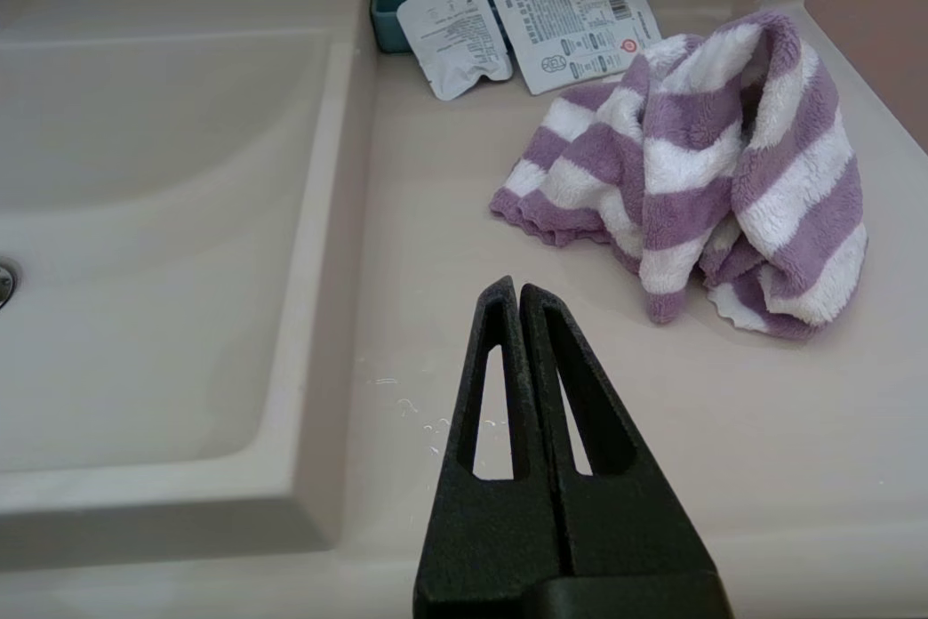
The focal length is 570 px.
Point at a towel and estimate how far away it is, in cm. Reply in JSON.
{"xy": [692, 168], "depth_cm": 26.6}
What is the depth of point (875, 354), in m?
0.285
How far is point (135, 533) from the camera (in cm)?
22.7
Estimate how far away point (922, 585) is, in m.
0.222
